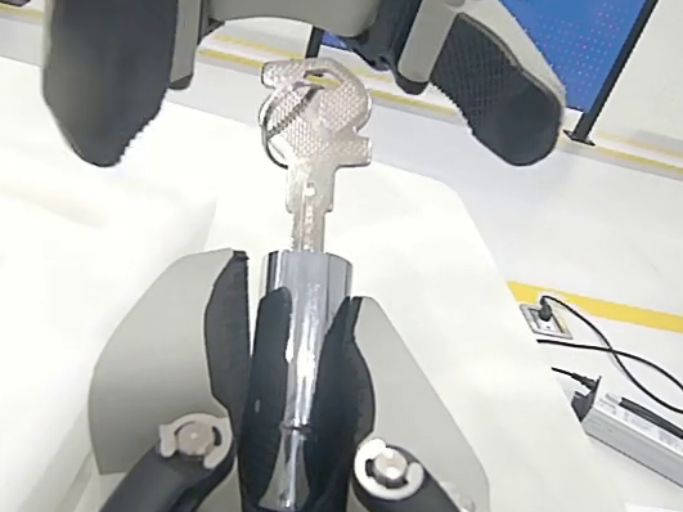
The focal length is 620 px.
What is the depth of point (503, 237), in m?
2.15
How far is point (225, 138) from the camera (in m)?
0.58
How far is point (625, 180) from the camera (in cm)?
294.4
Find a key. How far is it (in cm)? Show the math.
Position in the image: (315, 109)
Opposite edges: (269, 153), (370, 156)
Size in the image = √((370 − 269)² + (156 − 153)²) = 101 px
True size ≈ 2.3 cm
Distance from the camera = focal length × true size ÷ size in the image = 620 × 2.3 ÷ 101 = 14.1 cm
